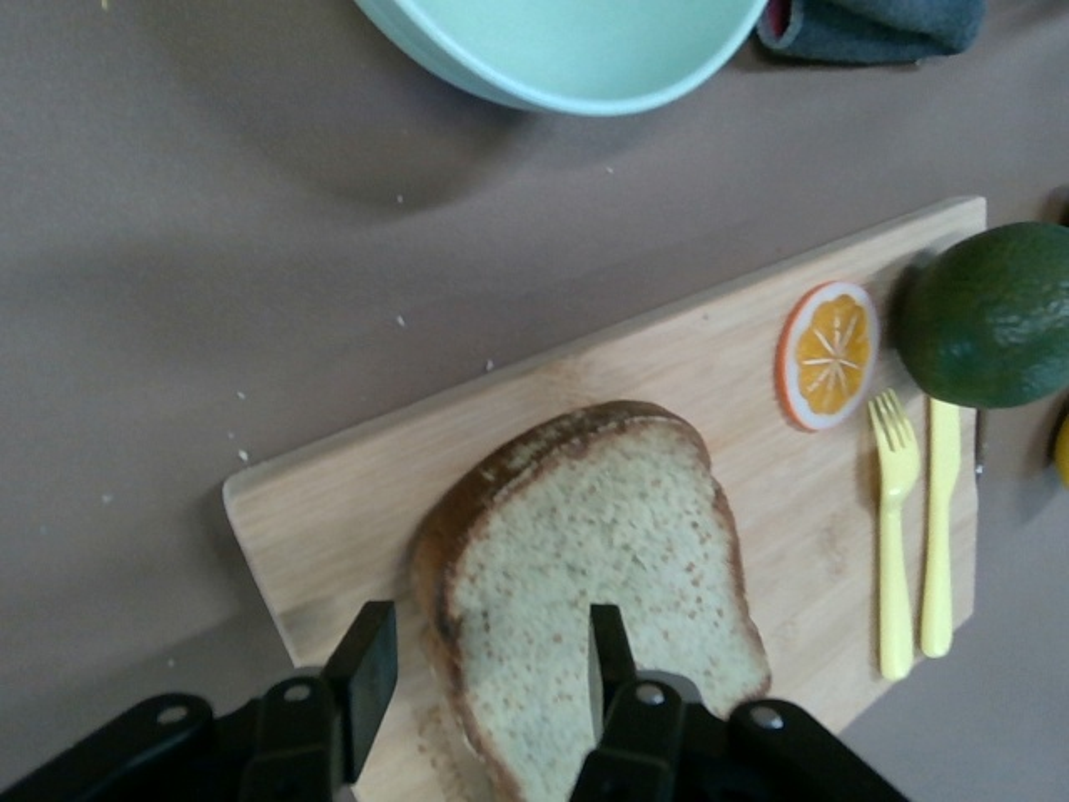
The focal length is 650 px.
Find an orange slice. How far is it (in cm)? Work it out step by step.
Location: (829, 353)
Edges: (819, 429), (834, 281)
Size in the image = √((834 - 819)² + (429 - 281)²) = 149 px
Physical size ≈ 5.8 cm
Distance = focal length · physical size / size in the image = 650 · 5.8 / 149 = 25.3 cm
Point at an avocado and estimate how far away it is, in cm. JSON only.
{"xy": [994, 314], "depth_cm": 22.6}
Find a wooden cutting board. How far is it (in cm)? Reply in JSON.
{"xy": [501, 435], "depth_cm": 19.1}
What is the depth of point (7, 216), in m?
0.135
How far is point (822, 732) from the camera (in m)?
0.103
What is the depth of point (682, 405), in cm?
22.3
